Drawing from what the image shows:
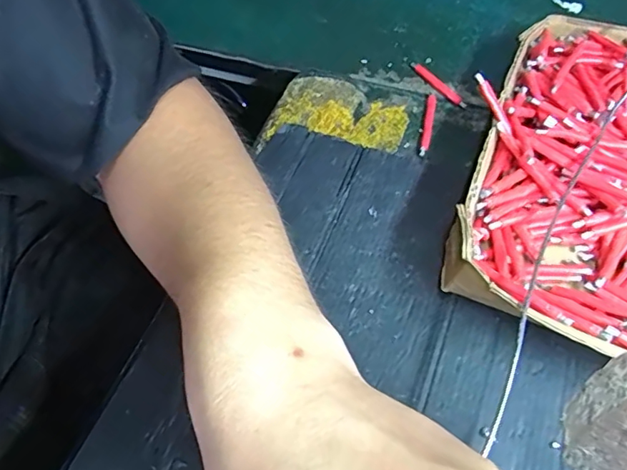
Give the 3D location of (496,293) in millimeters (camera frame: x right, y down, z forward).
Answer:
(83, 26, 235)

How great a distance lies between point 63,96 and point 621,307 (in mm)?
284

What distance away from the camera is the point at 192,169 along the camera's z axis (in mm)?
240

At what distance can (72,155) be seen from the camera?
0.901 ft

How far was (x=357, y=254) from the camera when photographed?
30.1cm

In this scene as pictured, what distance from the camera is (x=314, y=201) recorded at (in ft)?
1.06

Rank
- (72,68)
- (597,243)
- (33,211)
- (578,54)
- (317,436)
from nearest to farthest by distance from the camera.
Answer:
(317,436), (72,68), (597,243), (578,54), (33,211)

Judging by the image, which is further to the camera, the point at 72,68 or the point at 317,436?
the point at 72,68

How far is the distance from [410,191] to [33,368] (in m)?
0.27

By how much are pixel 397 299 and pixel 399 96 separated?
0.16 metres

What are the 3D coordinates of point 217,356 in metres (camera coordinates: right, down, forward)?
(-0.030, 0.038, 0.164)

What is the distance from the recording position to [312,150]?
0.35 m

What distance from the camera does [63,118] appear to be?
25.7cm

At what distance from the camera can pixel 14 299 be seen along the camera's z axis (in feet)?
1.17

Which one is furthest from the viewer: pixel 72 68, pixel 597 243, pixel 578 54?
pixel 578 54

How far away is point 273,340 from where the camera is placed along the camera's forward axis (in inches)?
6.61

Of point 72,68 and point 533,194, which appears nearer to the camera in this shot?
point 72,68

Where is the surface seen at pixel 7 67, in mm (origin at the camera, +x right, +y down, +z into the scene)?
(-137, -75, 233)

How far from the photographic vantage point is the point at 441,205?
0.31m

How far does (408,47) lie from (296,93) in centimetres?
10.3

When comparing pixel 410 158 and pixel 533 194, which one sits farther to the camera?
pixel 410 158

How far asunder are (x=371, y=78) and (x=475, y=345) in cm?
21.6

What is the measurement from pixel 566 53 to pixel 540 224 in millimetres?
132
